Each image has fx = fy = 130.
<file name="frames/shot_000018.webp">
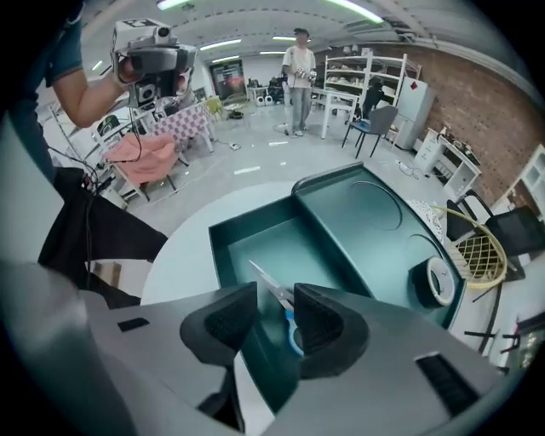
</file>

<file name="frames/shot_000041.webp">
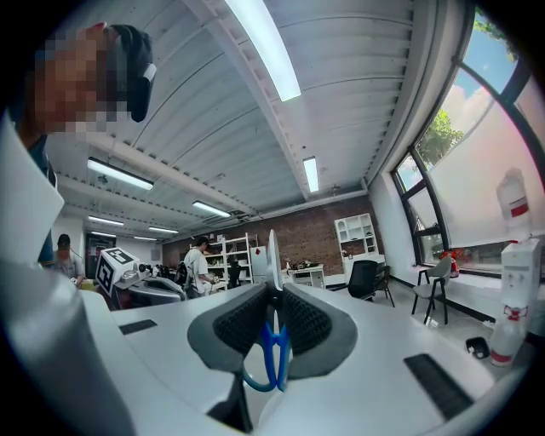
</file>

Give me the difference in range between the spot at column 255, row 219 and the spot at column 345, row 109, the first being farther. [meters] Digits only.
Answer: 3.59
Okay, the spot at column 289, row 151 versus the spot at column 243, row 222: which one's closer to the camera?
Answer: spot at column 289, row 151
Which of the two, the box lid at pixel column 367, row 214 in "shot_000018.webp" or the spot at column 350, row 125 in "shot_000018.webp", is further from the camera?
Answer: spot at column 350, row 125 in "shot_000018.webp"
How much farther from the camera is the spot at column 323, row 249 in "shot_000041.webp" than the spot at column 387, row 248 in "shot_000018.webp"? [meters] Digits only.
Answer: 3.94
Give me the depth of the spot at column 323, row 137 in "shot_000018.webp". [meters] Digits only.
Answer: 2.11
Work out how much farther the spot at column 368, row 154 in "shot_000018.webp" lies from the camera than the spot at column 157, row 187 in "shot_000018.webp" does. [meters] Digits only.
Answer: 0.43
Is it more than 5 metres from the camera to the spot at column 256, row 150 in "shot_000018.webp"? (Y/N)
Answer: N.
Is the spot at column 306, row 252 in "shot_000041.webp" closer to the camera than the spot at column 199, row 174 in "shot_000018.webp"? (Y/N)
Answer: N.
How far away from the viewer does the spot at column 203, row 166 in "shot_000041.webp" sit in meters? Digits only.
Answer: 2.32
